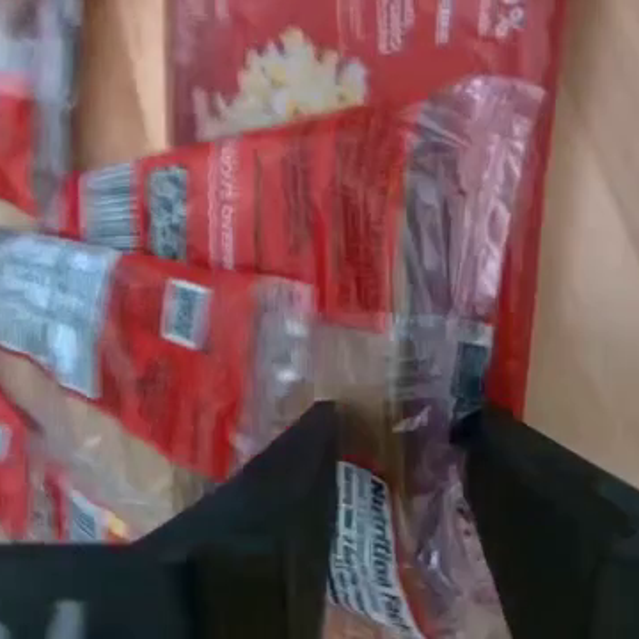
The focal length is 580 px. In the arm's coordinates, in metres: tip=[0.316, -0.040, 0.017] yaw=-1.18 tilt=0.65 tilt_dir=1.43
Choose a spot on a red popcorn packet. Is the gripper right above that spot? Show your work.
Red popcorn packet: at (169, 339)
Where the gripper would land: (409, 421)
Gap right in the picture ≈ -0.058 m
Gap up in the picture ≈ 0.013 m
Picture right, in the arm's axes = (cos(yaw), sin(yaw)) = (cos(-1.18), sin(-1.18)) = (0.381, -0.925)
Picture up, in the arm's axes = (-sin(yaw), cos(yaw)) = (0.925, 0.381)
Move = gap right × picture right + gap up × picture up = -0.058 × (0.381, -0.925) + 0.013 × (0.925, 0.381) = (-0.010, 0.059) m
Goal = tip + move = (0.316, -0.040) + (-0.010, 0.059) = (0.306, 0.019) m
Distance to move = √((-0.010)² + 0.059²) = 0.060 m
Lined up (within 0.02 m)? 0.060 ≥ 0.02, so no
